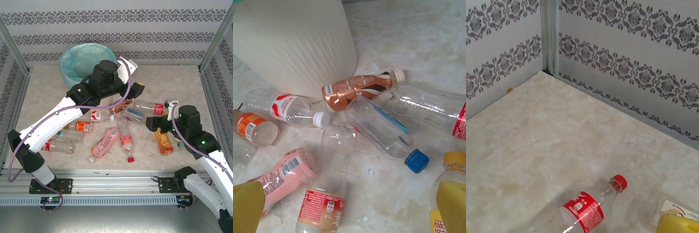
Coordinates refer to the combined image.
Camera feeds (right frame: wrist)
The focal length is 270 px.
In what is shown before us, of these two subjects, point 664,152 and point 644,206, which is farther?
point 664,152

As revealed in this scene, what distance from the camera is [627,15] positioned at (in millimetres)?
619

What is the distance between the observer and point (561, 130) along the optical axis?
24.88 inches

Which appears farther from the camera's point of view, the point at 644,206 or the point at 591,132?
the point at 591,132

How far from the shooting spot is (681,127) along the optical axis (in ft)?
2.288

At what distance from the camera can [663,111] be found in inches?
27.76

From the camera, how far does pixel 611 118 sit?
2.212ft

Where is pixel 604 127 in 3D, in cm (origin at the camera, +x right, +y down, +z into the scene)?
(5.2, 2.6, 65.1)

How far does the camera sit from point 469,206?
0.475 metres

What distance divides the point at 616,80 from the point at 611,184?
1.087ft

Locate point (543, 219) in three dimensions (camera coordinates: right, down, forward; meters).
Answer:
(-0.071, 0.184, 0.463)

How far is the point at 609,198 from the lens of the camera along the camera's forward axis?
0.469 meters

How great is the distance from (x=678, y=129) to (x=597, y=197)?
347 mm

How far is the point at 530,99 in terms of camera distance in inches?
27.70

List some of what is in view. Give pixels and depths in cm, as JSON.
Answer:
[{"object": "red-label bottle", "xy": [584, 212], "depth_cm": 42.2}]

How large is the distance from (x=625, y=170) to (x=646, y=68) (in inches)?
10.22

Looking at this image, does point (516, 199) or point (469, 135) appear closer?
point (516, 199)

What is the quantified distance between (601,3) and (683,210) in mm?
478
